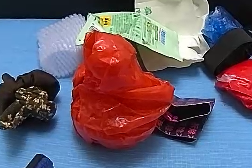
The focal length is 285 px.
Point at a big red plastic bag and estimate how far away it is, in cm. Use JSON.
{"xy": [116, 93], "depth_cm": 19.2}
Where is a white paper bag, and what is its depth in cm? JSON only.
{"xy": [172, 5], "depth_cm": 37.2}
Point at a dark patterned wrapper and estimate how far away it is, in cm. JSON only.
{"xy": [186, 120], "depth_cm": 26.3}
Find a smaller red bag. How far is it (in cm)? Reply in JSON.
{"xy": [251, 83], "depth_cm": 29.1}
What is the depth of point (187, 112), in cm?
25.5
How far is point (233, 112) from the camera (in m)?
0.289
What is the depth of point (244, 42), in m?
0.314
